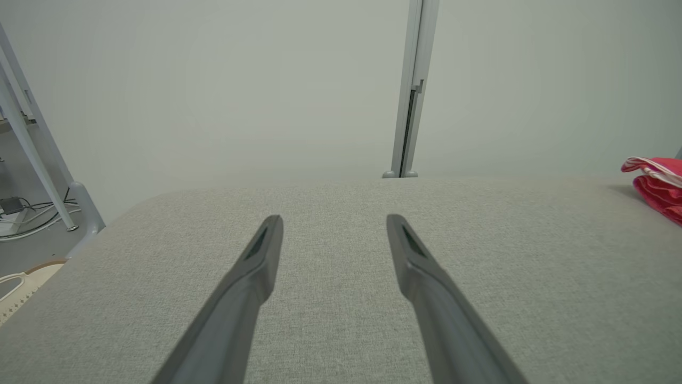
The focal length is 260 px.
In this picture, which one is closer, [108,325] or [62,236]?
[108,325]

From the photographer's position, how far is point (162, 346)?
20.6 centimetres

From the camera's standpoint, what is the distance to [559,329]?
0.223 meters

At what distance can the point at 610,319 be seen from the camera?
9.11 inches

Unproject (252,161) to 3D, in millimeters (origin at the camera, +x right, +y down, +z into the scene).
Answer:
(-271, -125, 780)

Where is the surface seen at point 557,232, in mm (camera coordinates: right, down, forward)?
(289, 39, 341)

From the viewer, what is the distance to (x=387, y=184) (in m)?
0.466

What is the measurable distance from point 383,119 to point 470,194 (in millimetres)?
407

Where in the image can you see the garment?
(657, 183)

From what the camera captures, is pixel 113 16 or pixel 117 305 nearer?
pixel 117 305

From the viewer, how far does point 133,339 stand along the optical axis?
0.211m

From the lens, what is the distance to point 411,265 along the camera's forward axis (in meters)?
0.081

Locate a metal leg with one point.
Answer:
(32, 154)

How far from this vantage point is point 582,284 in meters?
0.264

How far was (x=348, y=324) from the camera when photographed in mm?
224

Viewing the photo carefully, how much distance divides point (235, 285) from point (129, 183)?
948 mm

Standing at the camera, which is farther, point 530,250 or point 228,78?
point 228,78

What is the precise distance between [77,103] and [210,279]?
2.531 ft

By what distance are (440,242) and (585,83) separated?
83.8 cm
